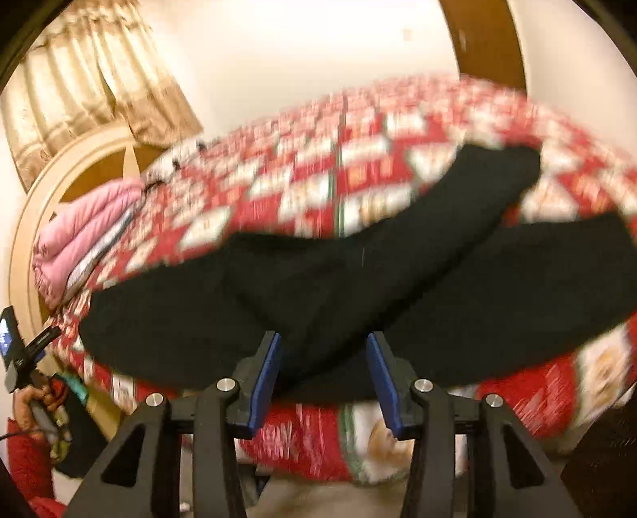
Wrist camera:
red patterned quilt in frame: true
